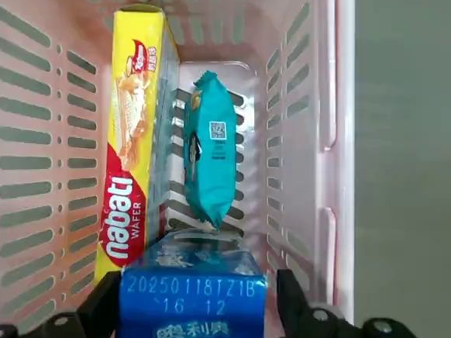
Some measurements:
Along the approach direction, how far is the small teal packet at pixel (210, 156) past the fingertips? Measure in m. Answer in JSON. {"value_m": 0.093}
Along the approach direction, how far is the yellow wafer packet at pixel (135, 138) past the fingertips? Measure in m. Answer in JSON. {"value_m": 0.047}
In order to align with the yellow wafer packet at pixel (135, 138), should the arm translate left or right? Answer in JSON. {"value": "left"}
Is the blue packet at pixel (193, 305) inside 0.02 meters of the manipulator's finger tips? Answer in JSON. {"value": false}
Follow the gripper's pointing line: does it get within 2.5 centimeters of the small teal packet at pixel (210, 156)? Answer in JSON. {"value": false}
